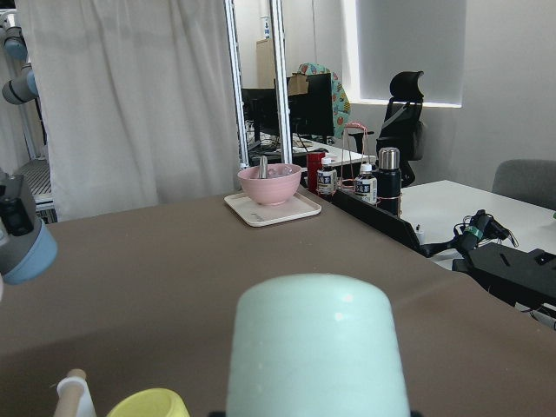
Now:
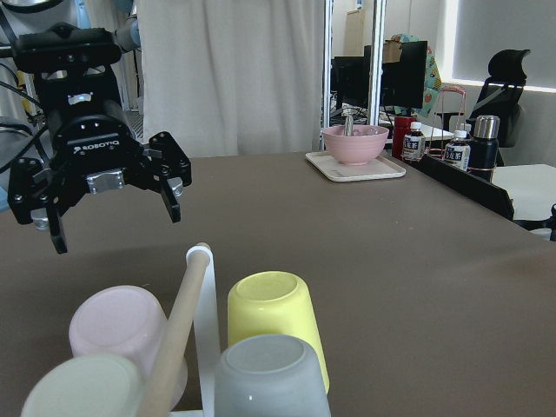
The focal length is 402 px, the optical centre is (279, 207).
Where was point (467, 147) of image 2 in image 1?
[374, 179]
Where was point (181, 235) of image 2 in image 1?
[91, 319]
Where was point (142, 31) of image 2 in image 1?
[38, 82]
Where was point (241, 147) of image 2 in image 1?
[161, 190]
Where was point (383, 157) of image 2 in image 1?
[299, 194]
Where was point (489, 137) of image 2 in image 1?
[392, 168]
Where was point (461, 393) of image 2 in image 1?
out of view
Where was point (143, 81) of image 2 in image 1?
[46, 132]
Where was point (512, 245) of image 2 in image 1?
[419, 280]
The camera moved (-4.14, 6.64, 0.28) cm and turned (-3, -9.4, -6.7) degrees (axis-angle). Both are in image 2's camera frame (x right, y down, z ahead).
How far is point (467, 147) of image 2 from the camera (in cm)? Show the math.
Match in image 1: (374, 179)
Lens distortion: small
With the camera's turn undone = (374, 179) rotated by (3, 9.4, 6.7) degrees = (452, 172)
Parallax in y = 172 − 147 = 25 px
Pixels from centre = 172 − 207 = -35 px
Depth = (focal length × move down − pixels from centre × move ahead) / parallax = (402 × 6.64 − (-35) × 0.28) / 25 = (2669.28 − (-9.8)) / 25 = 2679.08 / 25 = 107.2 cm
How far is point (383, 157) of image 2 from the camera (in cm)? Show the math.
Match in image 1: (299, 194)
Lens distortion: small
With the camera's turn undone = (299, 194) rotated by (3, 9.4, 6.7) degrees = (369, 179)
Parallax in y = 179 − 157 = 22 px
Pixels from centre = 179 − 207 = -28 px
Depth = (focal length × move down − pixels from centre × move ahead) / parallax = (402 × 6.64 − (-28) × 0.28) / 22 = (2669.28 − (-7.84)) / 22 = 2677.12 / 22 = 121.7 cm
